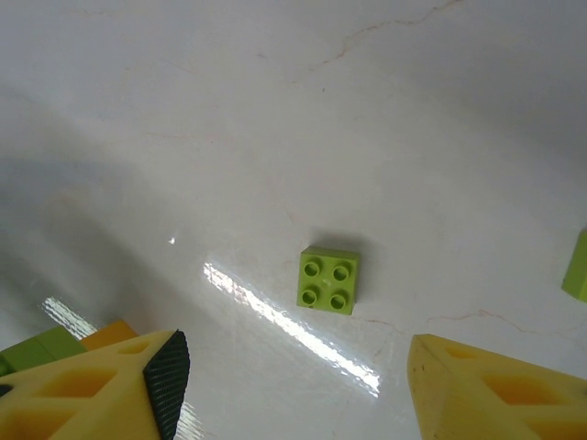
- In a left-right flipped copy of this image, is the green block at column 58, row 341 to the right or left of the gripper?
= right
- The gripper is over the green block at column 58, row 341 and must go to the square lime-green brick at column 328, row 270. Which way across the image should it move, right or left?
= right
